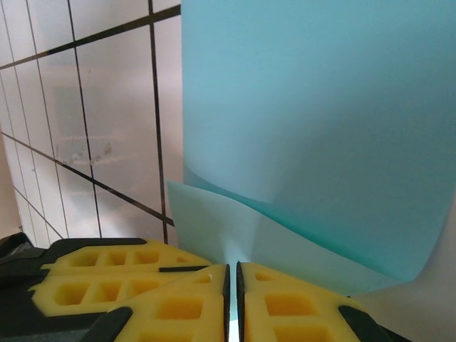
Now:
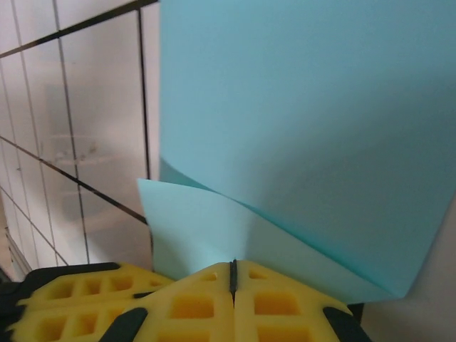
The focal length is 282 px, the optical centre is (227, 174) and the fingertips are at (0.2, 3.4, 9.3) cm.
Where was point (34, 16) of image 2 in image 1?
[50, 26]
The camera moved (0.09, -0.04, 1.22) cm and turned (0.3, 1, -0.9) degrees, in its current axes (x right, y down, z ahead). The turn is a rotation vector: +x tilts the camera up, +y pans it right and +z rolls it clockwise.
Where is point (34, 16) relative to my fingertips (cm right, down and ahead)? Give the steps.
Match in image 1: (50, 26)
Lens distortion: small
With the camera's turn undone = (50, 26) rotated by (-0.3, -1, 0.9) degrees = (46, 23)
Parallax in x = 46 - 34 = 12 px
Pixels from centre = 46 - 227 = -181 px
Depth = (focal length * move right - pixels from centre * move ahead) / parallax = (282 * 0.09 - (-181) * 1.22) / 12 = (25.38 - (-220.82)) / 12 = 246.2 / 12 = 20.5 cm
Right of the camera: about -14.2 cm
Down from the camera: about -11.6 cm
Offset = (right, down, depth) - fingertips = (-14.2, -11.6, 20.5) - (0.2, 3.4, 9.3) = (-14.4, -15.0, 11.2) cm
Is that point where the fingertips would close? no
